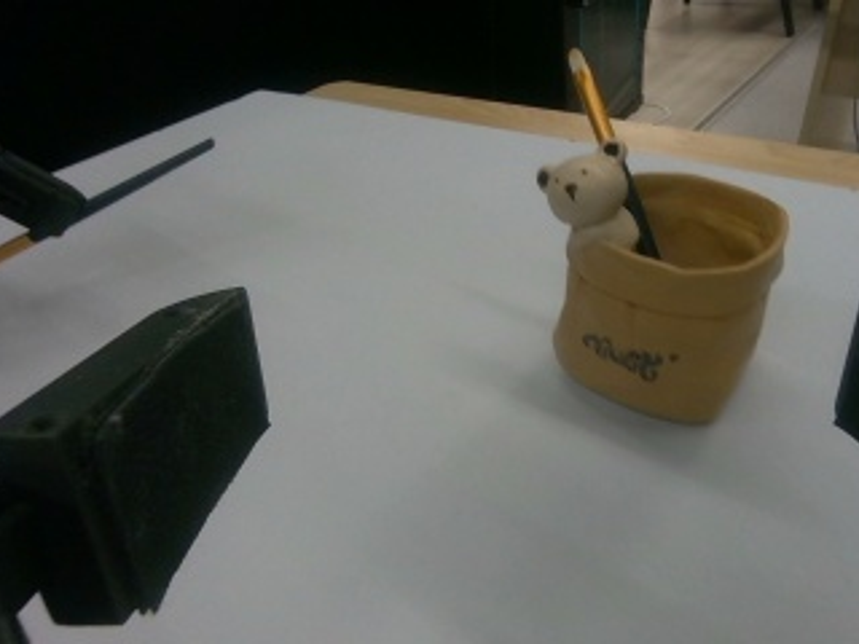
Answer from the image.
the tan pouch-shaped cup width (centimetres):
7.4
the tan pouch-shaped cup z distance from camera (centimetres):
20.8
